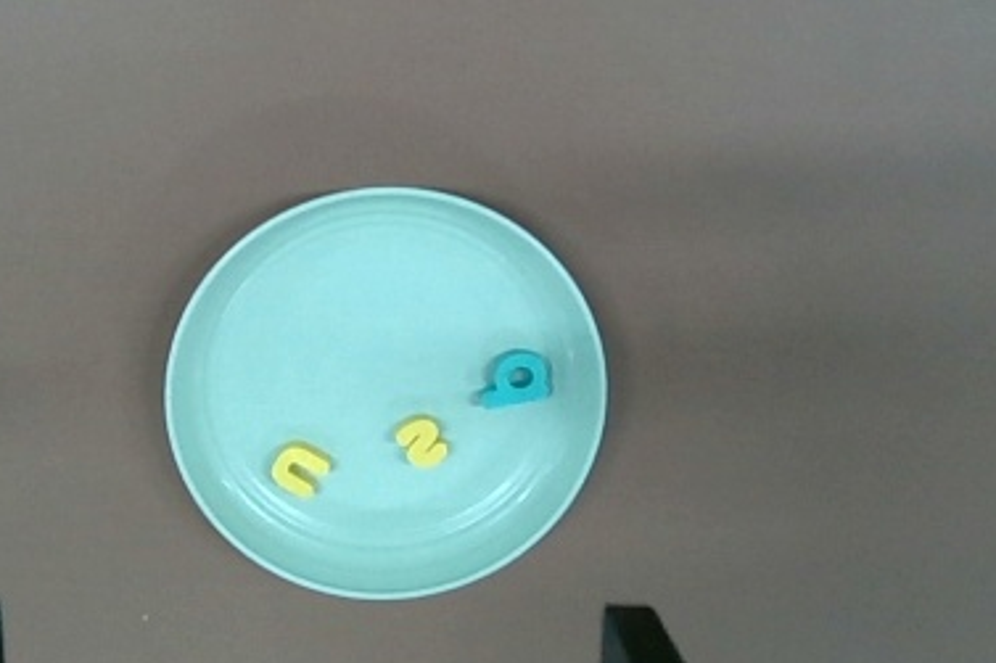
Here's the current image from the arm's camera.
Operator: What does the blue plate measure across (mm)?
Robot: 197
